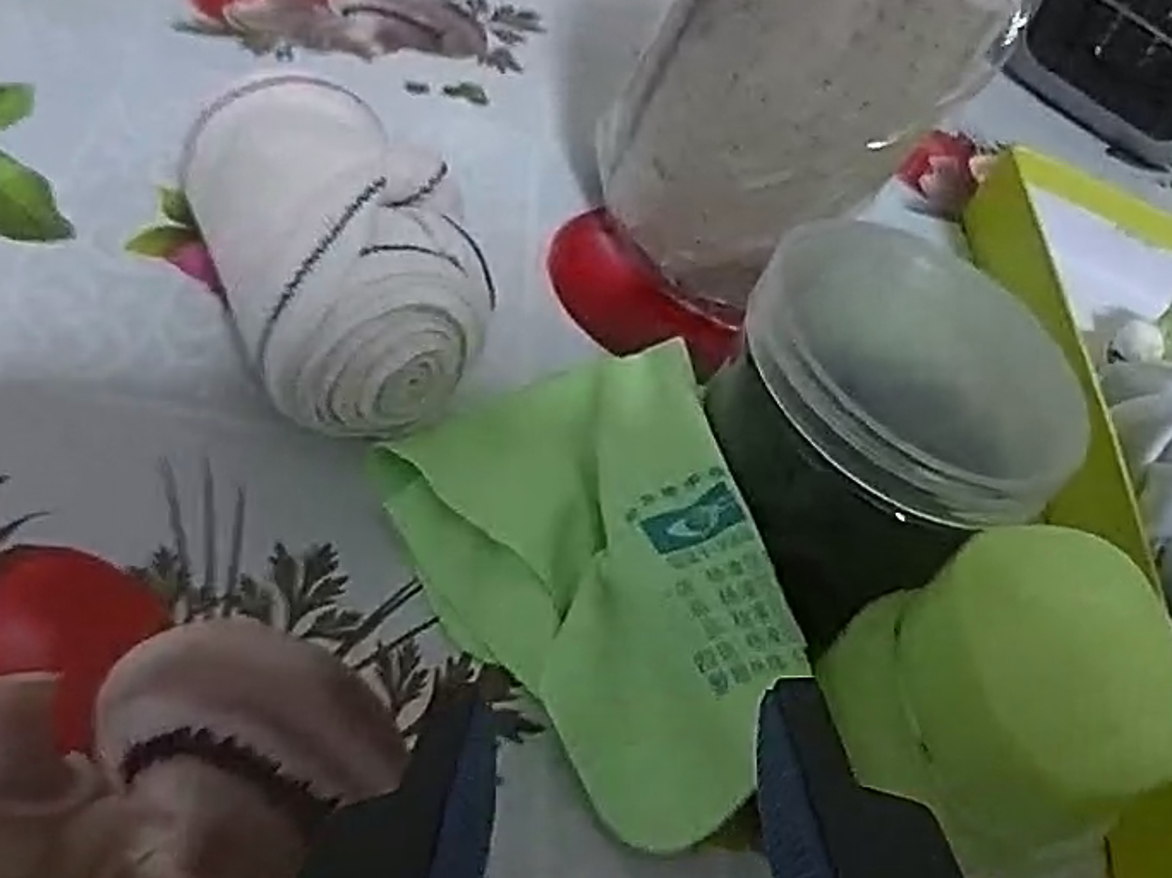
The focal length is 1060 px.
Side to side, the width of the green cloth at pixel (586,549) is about 0.051 m.
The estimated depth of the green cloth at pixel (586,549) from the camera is 0.190 m.
